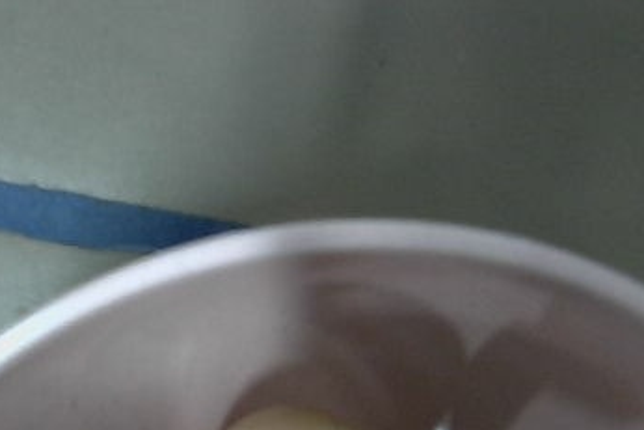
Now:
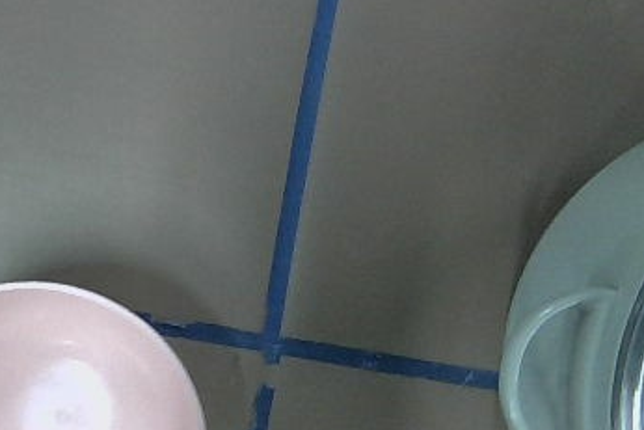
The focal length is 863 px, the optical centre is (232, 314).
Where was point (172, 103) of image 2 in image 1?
out of view
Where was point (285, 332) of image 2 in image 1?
out of view
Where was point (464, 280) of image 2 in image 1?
out of view
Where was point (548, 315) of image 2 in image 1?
out of view
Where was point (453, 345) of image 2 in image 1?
out of view
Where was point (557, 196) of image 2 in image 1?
out of view
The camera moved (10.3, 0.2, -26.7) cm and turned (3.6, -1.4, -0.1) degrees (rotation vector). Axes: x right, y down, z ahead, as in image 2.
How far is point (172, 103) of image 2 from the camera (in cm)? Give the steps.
Same point in image 1: out of view, so can't triangulate
Estimated depth ≈ 42.7 cm
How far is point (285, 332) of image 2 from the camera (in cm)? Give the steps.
Same point in image 1: out of view, so can't triangulate
Estimated depth ≈ 44.1 cm
